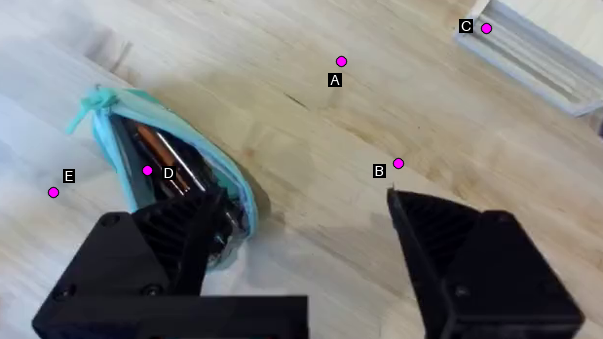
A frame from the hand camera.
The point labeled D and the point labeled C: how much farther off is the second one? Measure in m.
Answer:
Approximately 0.065 meters
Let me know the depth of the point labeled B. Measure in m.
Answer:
Approximately 0.429 meters
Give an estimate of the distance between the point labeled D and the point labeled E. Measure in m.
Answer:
Approximately 0.131 meters
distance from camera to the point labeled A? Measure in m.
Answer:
Approximately 0.448 meters
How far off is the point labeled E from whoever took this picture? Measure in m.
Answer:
Approximately 0.413 meters
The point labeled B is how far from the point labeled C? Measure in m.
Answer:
Approximately 0.205 meters
